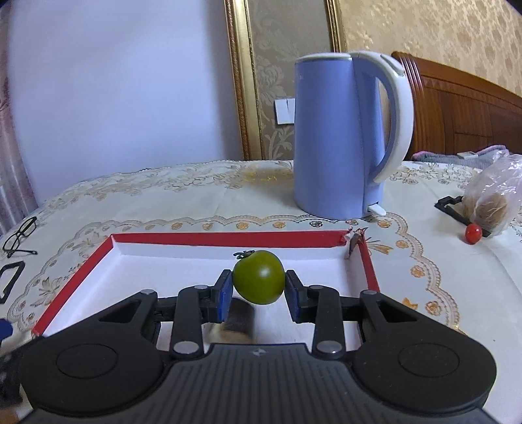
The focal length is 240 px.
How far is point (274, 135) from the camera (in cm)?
83.6
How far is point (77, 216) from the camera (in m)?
0.456
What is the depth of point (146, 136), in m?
0.886
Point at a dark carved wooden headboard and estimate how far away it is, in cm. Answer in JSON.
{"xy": [441, 89], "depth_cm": 69.8}
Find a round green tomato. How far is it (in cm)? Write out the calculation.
Position in the image: (258, 276)
Opposite edges: (248, 255), (272, 302)
Size in the image = sqrt((272 - 248)^2 + (302 - 255)^2) = 53 px
Real size ≈ 3.1 cm
Distance from the camera = focal length * real size / size in the image = 240 * 3.1 / 53 = 14.0 cm
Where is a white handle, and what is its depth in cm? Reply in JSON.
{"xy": [394, 80], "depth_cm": 20.4}
